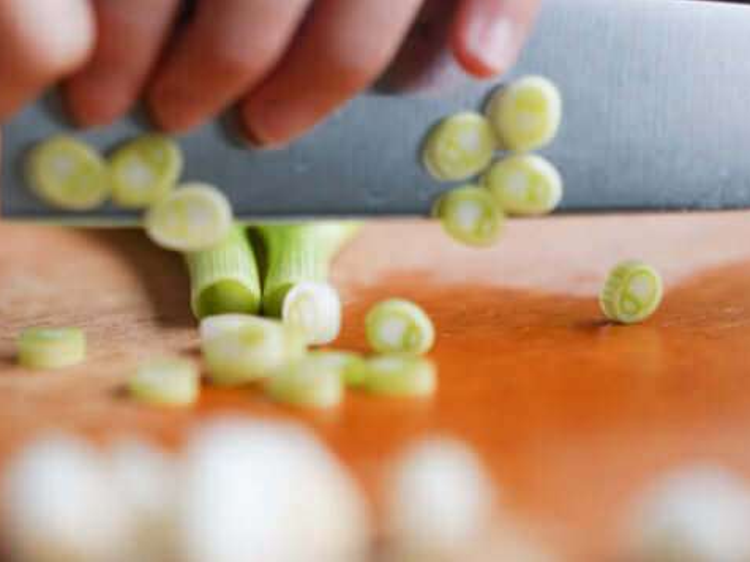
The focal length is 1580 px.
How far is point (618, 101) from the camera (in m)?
0.228
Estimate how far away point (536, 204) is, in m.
0.216
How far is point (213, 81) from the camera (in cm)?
18.9
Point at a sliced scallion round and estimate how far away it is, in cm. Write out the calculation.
Pixel: (190, 218)
Endpoints: (146, 229), (231, 206)
Span in pixels = sqrt((231 - 146)^2 + (229 - 206)^2) = 88 px
Actual span ≈ 1.1 cm
Distance from the camera = focal length * actual span / span in pixels = 1580 * 1.1 / 88 = 19.8 cm
